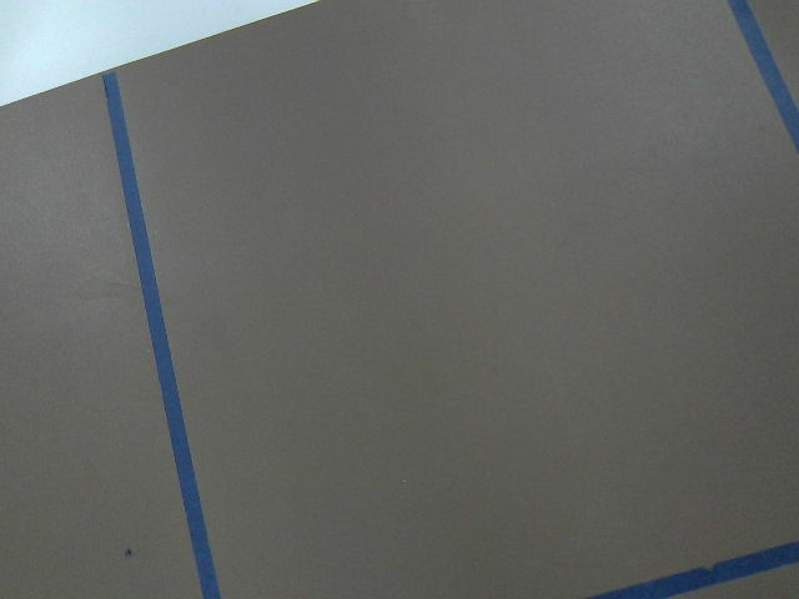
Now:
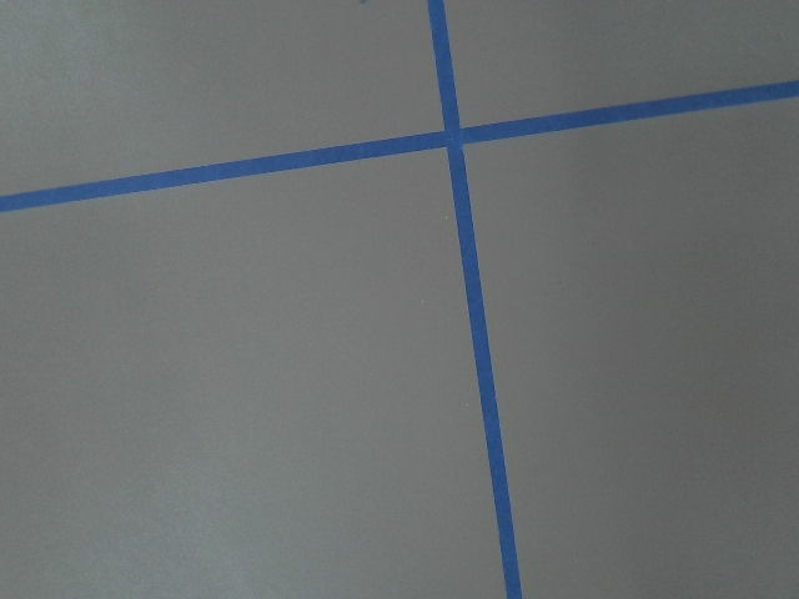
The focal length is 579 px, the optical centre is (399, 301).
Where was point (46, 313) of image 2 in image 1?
out of view
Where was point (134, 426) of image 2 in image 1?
out of view
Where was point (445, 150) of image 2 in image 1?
out of view
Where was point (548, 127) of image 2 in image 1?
out of view
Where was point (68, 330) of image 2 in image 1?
out of view
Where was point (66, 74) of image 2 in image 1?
out of view
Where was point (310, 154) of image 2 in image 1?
out of view
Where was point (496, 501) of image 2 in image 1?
out of view
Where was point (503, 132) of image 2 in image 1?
out of view
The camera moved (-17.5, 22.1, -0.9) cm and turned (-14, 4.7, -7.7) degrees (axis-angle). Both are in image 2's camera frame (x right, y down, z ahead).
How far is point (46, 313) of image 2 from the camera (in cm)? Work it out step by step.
In image 1: out of view, so can't triangulate
Estimated depth ≈ 37.4 cm
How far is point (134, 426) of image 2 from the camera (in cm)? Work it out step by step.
In image 1: out of view, so can't triangulate
Estimated depth ≈ 37.9 cm
